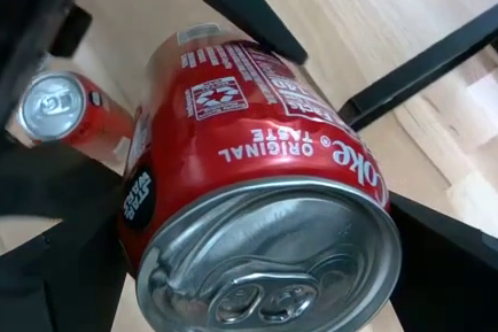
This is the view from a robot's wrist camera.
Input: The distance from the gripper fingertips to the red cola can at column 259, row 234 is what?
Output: Around 0.038m, I'd say.
